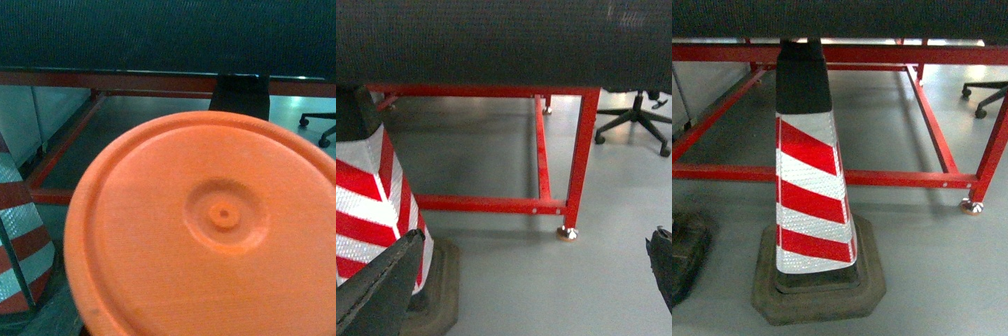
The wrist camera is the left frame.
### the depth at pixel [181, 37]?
approx. 6 inches

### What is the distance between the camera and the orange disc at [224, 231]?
approx. 3 inches

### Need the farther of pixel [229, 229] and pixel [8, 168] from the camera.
pixel [8, 168]

